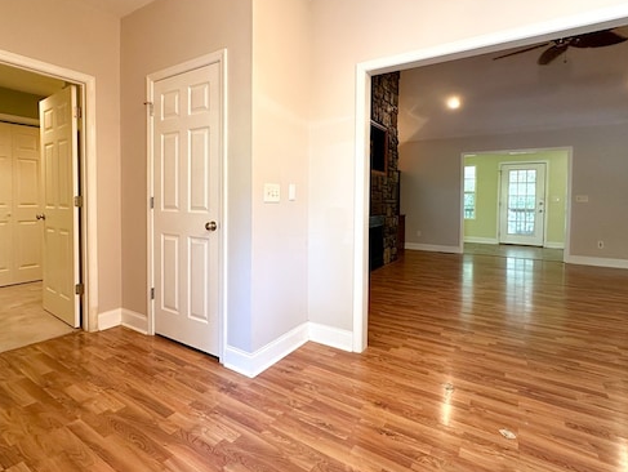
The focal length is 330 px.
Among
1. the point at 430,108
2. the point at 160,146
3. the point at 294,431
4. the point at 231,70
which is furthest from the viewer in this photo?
the point at 430,108

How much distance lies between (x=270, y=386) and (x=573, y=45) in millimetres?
4659

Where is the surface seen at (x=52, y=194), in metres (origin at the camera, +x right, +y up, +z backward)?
(-2.51, 0.41, -2.92)

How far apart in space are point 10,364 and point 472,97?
695cm

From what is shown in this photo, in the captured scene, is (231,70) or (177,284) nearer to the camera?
(231,70)

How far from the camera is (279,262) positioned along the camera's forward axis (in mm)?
2392

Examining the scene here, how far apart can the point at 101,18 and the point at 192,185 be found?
1776 mm

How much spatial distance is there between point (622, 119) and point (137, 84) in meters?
7.54

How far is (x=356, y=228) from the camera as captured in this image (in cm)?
252

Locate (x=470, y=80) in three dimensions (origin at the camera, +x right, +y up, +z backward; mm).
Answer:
(2505, 2557, -5347)

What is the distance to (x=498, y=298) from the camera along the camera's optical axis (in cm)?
416

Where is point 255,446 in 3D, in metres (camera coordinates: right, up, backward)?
(-0.28, -0.97, -1.60)

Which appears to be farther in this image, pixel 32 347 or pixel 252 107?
pixel 32 347

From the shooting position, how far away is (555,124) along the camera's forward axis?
634cm

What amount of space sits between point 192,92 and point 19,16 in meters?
1.35

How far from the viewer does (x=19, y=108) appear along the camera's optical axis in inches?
154

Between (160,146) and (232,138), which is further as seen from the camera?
(160,146)

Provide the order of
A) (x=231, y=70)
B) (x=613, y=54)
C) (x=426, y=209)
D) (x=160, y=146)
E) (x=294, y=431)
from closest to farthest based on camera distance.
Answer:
(x=294, y=431)
(x=231, y=70)
(x=160, y=146)
(x=613, y=54)
(x=426, y=209)

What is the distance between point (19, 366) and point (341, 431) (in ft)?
7.11

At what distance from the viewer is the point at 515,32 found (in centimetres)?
189

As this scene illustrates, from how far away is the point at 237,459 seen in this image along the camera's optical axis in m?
1.52

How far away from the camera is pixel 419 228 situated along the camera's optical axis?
797cm

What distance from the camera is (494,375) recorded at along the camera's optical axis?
2346 millimetres
